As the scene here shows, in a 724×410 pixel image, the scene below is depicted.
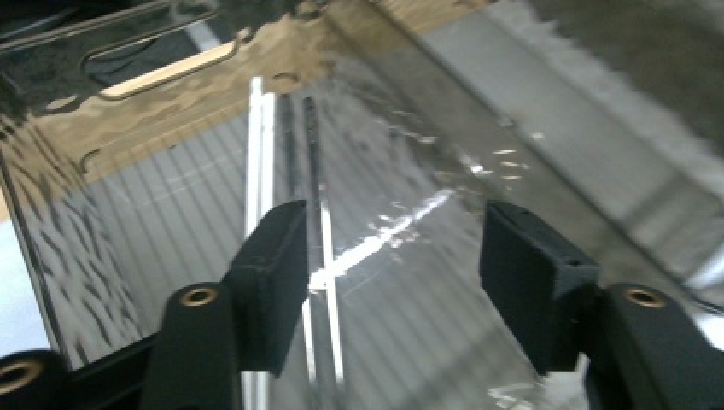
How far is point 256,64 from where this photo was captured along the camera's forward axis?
248 millimetres

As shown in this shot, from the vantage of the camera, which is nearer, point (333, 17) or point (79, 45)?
point (79, 45)

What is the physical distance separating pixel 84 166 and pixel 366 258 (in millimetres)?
180

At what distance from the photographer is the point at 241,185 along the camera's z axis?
0.224 m

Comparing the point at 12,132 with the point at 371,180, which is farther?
the point at 371,180

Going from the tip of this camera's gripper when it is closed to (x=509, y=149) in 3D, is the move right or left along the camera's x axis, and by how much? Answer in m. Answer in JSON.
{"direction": "right", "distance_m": 0.056}

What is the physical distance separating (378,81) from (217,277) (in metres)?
0.148

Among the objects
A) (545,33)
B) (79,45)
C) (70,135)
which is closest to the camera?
(79,45)

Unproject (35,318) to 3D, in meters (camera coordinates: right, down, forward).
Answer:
(-0.163, 0.057, 0.183)

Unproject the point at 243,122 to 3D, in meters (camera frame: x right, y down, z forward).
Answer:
(-0.079, -0.055, 0.245)

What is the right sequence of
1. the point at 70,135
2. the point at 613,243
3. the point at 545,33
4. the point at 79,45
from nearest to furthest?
the point at 613,243 < the point at 79,45 < the point at 70,135 < the point at 545,33

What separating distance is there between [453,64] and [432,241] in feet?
0.497

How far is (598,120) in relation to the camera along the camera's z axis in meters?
0.266

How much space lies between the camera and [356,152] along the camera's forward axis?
0.784ft

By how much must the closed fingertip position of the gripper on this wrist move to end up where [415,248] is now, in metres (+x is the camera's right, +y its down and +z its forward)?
(0.021, 0.017, 0.098)

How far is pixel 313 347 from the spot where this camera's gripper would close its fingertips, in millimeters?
100

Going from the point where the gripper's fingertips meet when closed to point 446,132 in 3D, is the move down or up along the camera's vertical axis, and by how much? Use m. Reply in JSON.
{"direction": "up", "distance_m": 0.046}

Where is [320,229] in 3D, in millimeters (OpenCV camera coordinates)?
(-24, 14, 213)

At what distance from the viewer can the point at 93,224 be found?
0.192 m

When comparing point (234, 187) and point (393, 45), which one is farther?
point (234, 187)

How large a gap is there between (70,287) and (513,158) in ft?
0.601

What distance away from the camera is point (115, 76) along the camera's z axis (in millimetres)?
202

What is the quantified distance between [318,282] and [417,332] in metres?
0.058

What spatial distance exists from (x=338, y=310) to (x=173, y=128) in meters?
0.158

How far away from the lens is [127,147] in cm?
23.0

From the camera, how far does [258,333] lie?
7.2cm

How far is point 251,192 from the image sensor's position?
0.716 ft
